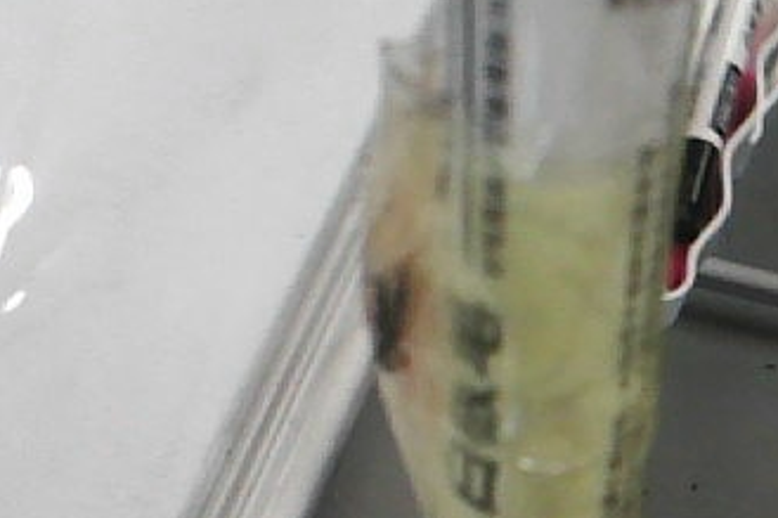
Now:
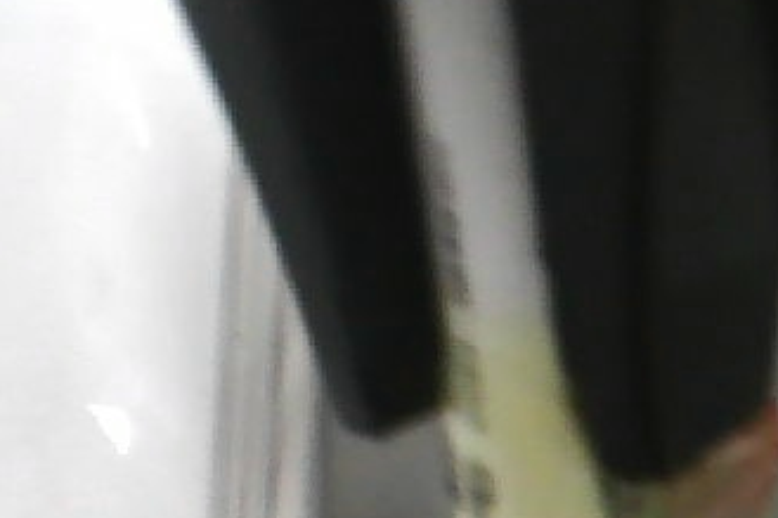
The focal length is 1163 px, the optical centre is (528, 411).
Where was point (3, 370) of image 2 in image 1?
[114, 122]
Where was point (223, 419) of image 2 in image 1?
[304, 272]
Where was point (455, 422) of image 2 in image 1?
moved
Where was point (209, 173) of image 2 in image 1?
[385, 17]
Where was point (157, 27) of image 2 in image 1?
out of view
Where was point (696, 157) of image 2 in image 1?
moved
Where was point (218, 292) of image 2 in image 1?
[348, 141]
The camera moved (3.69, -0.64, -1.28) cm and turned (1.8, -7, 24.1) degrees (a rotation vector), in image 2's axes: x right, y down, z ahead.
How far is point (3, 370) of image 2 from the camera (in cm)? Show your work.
Match in image 1: (114, 122)
Lens distortion: small
Without the rotation = (114, 122) rotated by (-1.8, 7, -24.1) degrees = (196, 327)
Parallax in x = 196 - 3 = 193 px
Pixels from centre = 196 - 528 = -332 px
Depth = (focal length * move right - pixels from centre * move ahead) / parallax = (1163 * 3.69 - (-332) * (-1.28)) / 193 = (4291.47 - 424.96) / 193 = 3866.51 / 193 = 20.0 cm
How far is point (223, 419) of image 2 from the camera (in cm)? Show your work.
Match in image 1: (304, 272)
Lens distortion: small
Without the rotation = (304, 272) rotated by (-1.8, 7, -24.1) degrees = (416, 382)
Parallax in x = 416 - 223 = 193 px
Pixels from centre = 416 - 528 = -112 px
Depth = (focal length * move right - pixels from centre * move ahead) / parallax = (1163 * 3.69 - (-112) * (-1.28)) / 193 = (4291.47 - 143.36) / 193 = 4148.11 / 193 = 21.5 cm
